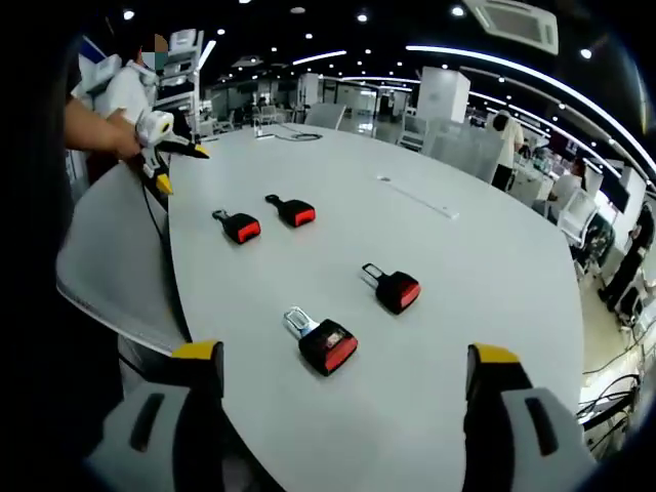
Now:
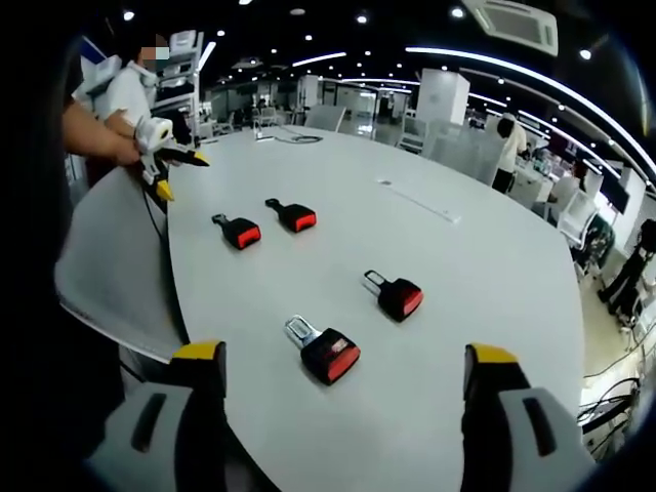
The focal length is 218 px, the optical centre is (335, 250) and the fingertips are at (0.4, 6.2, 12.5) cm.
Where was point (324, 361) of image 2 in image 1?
[322, 352]
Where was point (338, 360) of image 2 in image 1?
[335, 350]
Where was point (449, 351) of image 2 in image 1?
[447, 344]
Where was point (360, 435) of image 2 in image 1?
[357, 426]
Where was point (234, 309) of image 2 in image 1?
[234, 302]
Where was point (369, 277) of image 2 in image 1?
[367, 270]
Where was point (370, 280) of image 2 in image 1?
[368, 273]
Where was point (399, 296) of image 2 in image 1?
[396, 289]
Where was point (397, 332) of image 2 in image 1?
[394, 324]
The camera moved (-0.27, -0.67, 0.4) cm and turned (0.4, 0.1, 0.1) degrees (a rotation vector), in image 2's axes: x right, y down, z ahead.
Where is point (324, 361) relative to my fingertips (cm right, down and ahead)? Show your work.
Same point in image 1: (322, 352)
Lens distortion: small
Without the rotation = (322, 352) rotated by (-0.4, -0.1, -0.1) degrees = (322, 354)
Disparity in y = 354 − 361 = -7 px, too small to triangulate
Estimated depth ≈ 18.9 cm
Right of the camera ≈ -1.1 cm
Down from the camera ≈ 10.6 cm
Offset = (right, down, depth) − fingertips = (-1.1, 10.6, 18.9) − (0.4, 6.2, 12.5) = (-1.5, 4.4, 6.4) cm
Would closing now pinch that exact spot? no
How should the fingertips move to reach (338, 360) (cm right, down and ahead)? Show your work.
Same point in image 1: (335, 350)
Lens distortion: small
Without the rotation = (335, 350) rotated by (-0.4, -0.1, -0.1) degrees = (335, 352)
Disparity in y = 352 − 360 = -8 px, too small to triangulate
Estimated depth ≈ 19.2 cm
Right of the camera ≈ 0.3 cm
Down from the camera ≈ 10.6 cm
Offset = (right, down, depth) − fingertips = (0.3, 10.6, 19.2) − (0.4, 6.2, 12.5) = (-0.1, 4.4, 6.7) cm
Would closing now pinch that exact spot? no
